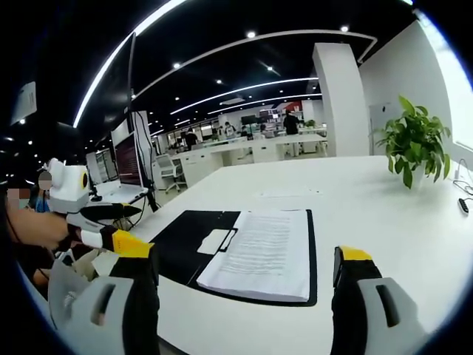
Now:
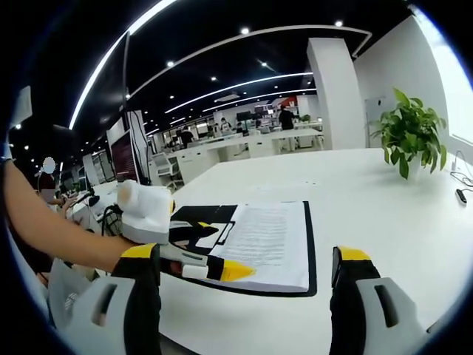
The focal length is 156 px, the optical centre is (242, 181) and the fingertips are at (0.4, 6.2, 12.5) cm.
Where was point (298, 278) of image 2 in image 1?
[298, 288]
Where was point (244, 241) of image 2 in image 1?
[247, 249]
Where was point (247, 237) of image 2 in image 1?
[250, 245]
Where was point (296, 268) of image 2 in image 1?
[297, 278]
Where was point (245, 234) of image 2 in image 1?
[248, 242]
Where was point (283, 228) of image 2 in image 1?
[285, 237]
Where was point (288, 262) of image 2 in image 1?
[289, 271]
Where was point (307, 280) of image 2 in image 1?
[307, 290]
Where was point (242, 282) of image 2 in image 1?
[243, 290]
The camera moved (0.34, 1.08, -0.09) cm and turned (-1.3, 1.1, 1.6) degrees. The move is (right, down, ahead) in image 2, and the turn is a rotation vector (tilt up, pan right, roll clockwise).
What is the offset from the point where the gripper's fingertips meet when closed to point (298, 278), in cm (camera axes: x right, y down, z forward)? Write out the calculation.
Same point in image 1: (298, 288)
Lens distortion: too large to triangulate
Estimated depth ≈ 21.4 cm
Right of the camera ≈ 9.3 cm
Down from the camera ≈ 16.2 cm
Offset = (right, down, depth) - fingertips = (9.3, 16.2, 21.4) - (0.4, 6.2, 12.5) = (8.9, 10.0, 8.9) cm
Between the fingers? no
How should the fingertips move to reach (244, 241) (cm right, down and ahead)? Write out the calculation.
Same point in image 1: (247, 249)
Lens distortion: small
Without the rotation = (247, 249) rotated by (1.3, -1.1, -1.6) degrees = (246, 245)
Shift in y = 245 - 241 = 4 px, too small to triangulate
Estimated depth ≈ 34.3 cm
Right of the camera ≈ 0.5 cm
Down from the camera ≈ 13.9 cm
Offset = (right, down, depth) - fingertips = (0.5, 13.9, 34.3) - (0.4, 6.2, 12.5) = (0.1, 7.7, 21.8) cm
Between the fingers? no
